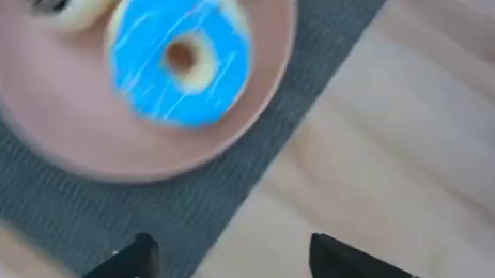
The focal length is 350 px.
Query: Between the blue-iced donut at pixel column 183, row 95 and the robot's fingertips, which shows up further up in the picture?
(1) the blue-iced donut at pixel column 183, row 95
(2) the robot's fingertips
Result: 1
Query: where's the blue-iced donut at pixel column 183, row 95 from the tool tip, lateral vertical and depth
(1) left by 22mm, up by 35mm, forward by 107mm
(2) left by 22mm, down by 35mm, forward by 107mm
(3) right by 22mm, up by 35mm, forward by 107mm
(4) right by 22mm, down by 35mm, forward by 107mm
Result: 1
